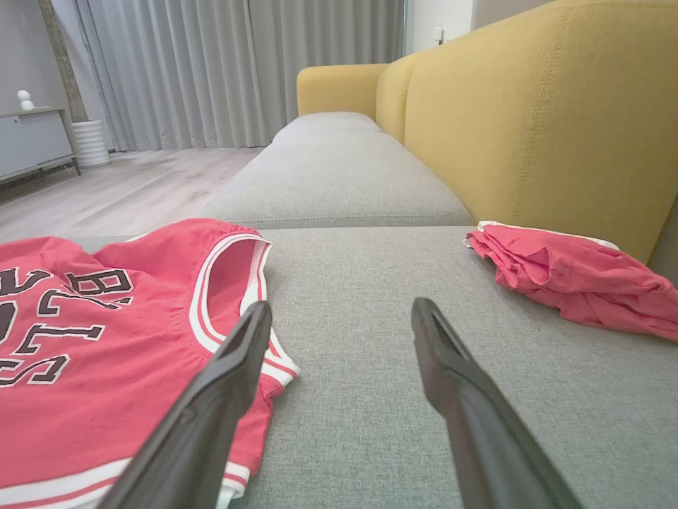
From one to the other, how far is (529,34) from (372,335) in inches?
23.45

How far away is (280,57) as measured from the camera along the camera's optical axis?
344.6cm

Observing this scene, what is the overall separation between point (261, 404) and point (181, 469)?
0.490ft

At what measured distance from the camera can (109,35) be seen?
333.1 cm

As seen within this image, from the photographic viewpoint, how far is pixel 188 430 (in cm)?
6.3

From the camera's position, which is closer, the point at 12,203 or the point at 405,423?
the point at 405,423

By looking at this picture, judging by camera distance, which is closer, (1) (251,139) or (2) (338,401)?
(2) (338,401)

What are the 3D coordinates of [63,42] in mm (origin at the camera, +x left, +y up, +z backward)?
(2272, 1751, -2881)

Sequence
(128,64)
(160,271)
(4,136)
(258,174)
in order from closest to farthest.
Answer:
(160,271), (258,174), (4,136), (128,64)

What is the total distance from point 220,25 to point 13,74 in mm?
1712

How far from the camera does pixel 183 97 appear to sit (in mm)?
3556

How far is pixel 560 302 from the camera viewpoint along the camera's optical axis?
274 millimetres

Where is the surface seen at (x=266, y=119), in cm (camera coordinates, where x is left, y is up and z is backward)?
(74.2, 137.8, -365.6)

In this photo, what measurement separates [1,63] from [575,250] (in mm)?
3597

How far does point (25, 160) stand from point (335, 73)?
86.59 inches

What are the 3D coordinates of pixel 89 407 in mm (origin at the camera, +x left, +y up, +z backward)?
(151, -92, -199)

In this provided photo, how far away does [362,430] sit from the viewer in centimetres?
19.2

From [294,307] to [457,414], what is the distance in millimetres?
226

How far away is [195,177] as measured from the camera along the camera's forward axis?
2525 mm

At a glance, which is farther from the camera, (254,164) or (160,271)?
(254,164)

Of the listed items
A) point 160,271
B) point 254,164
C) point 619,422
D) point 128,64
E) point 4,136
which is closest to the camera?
point 619,422

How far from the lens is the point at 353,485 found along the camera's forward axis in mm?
166

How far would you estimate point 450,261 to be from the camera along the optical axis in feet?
1.219
